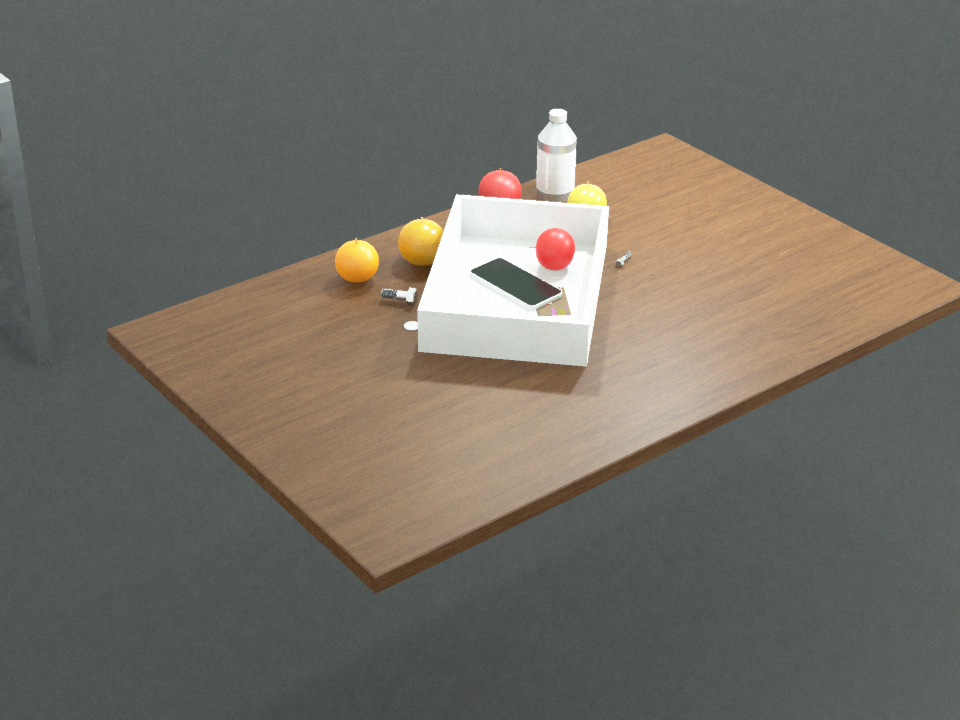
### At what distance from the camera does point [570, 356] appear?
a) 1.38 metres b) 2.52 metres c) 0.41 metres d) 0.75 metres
b) 2.52 metres

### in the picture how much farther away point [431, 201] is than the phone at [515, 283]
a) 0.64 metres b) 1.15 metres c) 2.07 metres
c) 2.07 metres

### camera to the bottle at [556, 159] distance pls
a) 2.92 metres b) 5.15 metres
a) 2.92 metres

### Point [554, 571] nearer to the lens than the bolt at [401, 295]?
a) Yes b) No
b) No

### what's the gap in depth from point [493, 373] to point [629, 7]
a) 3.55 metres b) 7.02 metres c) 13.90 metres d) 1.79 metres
a) 3.55 metres

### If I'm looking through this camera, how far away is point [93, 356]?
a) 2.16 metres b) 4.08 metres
b) 4.08 metres

